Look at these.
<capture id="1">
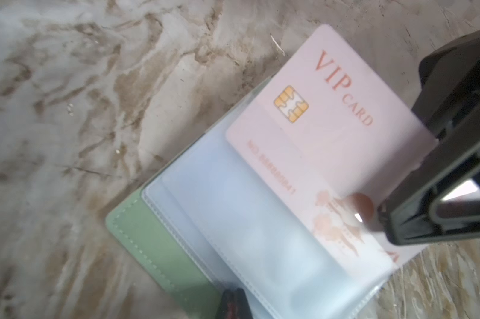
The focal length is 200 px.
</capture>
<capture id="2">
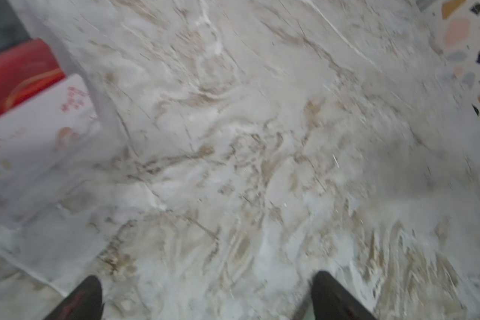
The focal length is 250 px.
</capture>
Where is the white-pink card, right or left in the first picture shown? right
